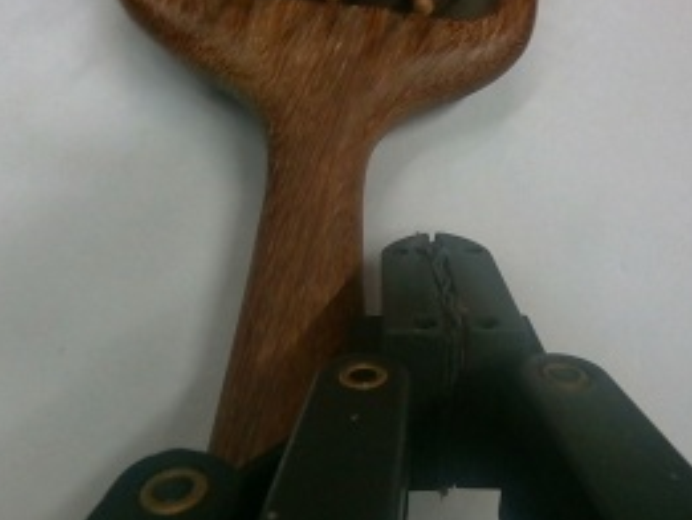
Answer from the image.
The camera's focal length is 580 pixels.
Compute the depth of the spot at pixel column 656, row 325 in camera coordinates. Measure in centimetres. 11.6 centimetres
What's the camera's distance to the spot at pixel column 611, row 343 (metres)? 0.114 metres
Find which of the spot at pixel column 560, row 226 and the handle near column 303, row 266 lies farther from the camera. the spot at pixel column 560, row 226
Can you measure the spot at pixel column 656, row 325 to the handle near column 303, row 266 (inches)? 3.0 inches
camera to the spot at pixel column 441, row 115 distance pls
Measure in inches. 4.8 inches
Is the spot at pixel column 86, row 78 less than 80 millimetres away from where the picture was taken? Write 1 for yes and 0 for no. 0
